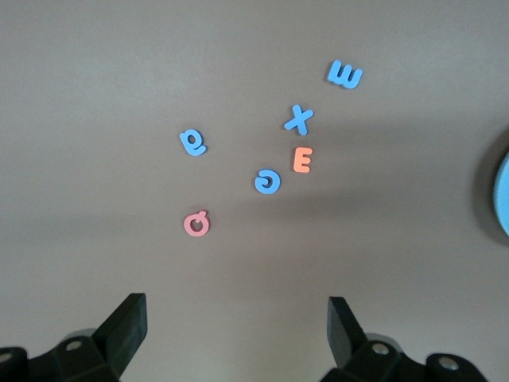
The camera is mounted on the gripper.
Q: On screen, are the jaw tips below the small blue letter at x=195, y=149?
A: Yes.
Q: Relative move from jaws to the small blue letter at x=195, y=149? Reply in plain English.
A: That's 6.8 centimeters left, 9.9 centimeters up and 23.3 centimeters forward.
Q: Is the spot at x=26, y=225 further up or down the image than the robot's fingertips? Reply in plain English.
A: In the image, the spot at x=26, y=225 appears further up.
